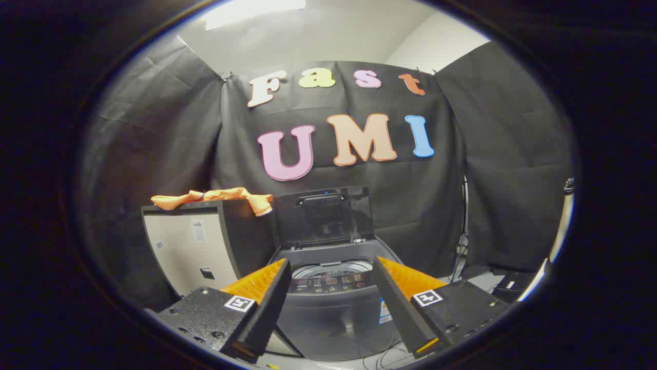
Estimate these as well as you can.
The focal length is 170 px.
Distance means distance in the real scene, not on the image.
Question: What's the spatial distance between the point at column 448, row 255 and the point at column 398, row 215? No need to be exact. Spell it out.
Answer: fifty-six centimetres

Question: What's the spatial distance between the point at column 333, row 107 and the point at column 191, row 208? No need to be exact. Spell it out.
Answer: eighty-four centimetres

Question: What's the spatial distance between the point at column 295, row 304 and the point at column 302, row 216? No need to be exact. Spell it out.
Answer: thirty-four centimetres

